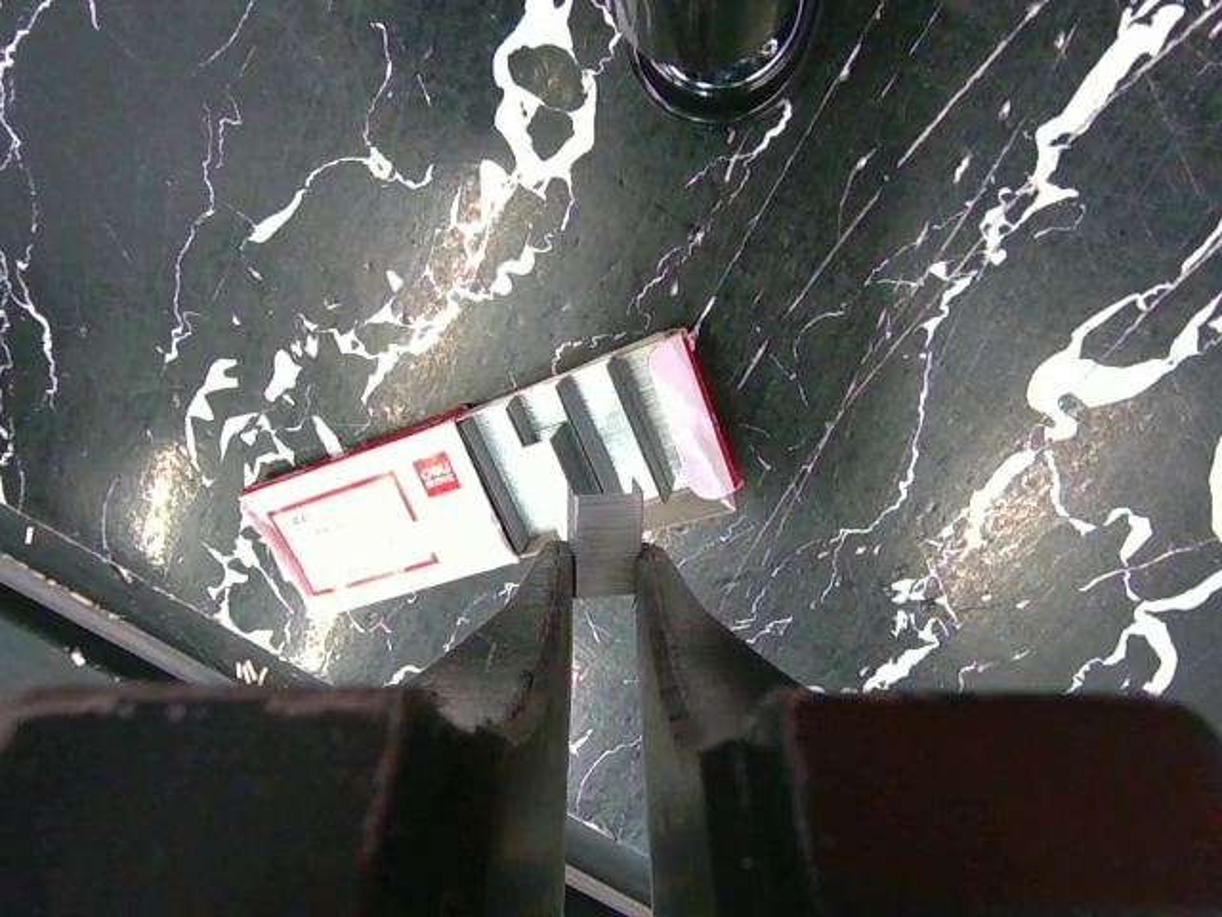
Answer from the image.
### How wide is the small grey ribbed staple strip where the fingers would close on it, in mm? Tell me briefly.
Just about 13 mm.

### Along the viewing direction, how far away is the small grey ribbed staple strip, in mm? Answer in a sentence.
That's 132 mm.

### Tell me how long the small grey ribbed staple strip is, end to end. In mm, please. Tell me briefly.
Around 18 mm long.

